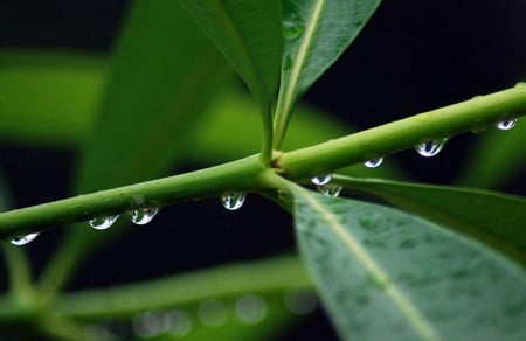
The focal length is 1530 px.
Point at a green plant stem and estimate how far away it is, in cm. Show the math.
Location: (184, 290)
Endpoints: (53, 311), (303, 271)
Span in pixels = sqrt((303 - 53)^2 + (311 - 271)^2) = 253 px
Actual span: about 4.9 cm
Depth = focal length * actual span / span in pixels = 1530 * 4.9 / 253 = 29.6 cm
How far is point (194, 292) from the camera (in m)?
0.297
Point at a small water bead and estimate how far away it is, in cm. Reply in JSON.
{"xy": [430, 147], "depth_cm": 18.8}
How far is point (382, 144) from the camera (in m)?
0.181
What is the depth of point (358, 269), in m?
0.164
